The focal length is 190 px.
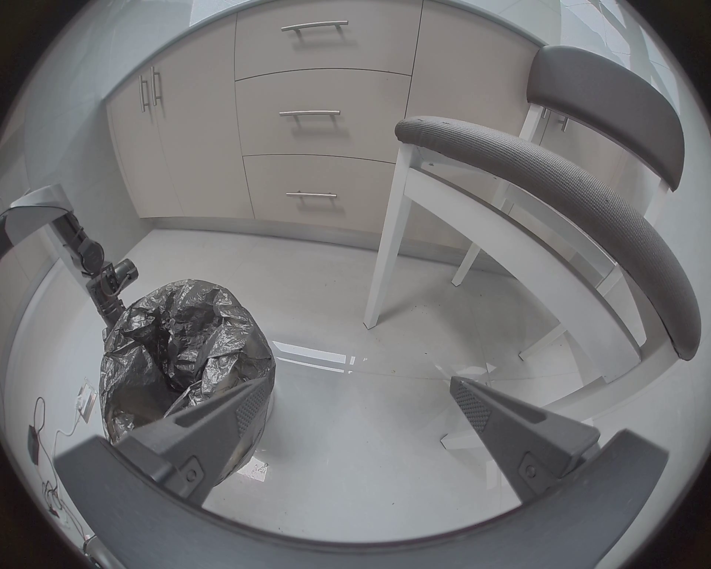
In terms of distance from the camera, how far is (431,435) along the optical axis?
0.325 meters

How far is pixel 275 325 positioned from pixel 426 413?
42.4cm

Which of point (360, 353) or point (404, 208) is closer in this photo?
point (404, 208)

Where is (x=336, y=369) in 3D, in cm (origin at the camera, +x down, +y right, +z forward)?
(19.3, -4.5, 41.5)

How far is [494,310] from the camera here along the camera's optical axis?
1.895 feet

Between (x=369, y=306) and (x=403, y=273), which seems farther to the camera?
(x=403, y=273)

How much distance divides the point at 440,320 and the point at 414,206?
0.344m

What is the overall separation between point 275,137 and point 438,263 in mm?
699

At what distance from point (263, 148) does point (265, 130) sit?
0.053 metres

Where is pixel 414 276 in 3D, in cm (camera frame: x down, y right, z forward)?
(-2.9, 20.7, 65.4)

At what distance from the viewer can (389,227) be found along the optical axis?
295mm

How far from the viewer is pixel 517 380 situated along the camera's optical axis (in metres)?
0.405

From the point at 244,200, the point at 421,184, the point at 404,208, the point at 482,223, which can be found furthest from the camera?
the point at 244,200

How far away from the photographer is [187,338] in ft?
0.681

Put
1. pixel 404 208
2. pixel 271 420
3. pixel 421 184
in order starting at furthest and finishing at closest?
pixel 271 420, pixel 404 208, pixel 421 184

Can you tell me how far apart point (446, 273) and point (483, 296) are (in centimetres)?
16.2

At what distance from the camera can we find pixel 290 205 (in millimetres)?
573

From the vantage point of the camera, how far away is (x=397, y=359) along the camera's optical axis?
1.458ft

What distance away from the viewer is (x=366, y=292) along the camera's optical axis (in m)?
0.588

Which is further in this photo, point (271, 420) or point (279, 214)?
point (279, 214)

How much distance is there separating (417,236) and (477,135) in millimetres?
495

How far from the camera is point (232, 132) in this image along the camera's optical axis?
1.310ft

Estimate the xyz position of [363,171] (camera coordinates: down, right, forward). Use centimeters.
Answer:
(-30.8, 2.0, 47.4)
